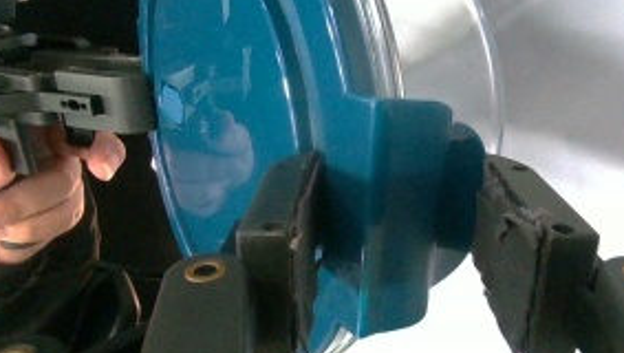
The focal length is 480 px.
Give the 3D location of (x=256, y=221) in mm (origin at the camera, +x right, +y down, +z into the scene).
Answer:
(-8, 6, 68)

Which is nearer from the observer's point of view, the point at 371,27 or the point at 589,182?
the point at 371,27

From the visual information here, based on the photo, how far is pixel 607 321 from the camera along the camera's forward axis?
6.1 cm

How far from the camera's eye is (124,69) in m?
0.225

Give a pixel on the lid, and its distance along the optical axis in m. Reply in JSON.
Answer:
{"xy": [232, 49], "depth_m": 0.137}

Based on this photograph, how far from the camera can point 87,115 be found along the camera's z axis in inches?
7.82

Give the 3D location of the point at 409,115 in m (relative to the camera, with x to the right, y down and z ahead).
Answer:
(0.016, -0.010, 0.079)

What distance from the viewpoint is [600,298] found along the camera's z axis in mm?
64

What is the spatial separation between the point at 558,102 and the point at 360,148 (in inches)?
5.12

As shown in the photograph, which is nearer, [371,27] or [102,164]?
[371,27]

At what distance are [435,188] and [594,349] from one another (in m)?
0.035

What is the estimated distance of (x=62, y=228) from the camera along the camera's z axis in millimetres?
283

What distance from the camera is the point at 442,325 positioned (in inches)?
8.19

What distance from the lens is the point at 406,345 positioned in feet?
0.731

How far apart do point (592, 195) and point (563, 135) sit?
25 millimetres

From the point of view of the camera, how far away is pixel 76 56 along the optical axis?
0.763 feet

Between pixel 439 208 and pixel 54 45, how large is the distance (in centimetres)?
24.6

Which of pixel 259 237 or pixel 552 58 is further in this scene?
pixel 552 58
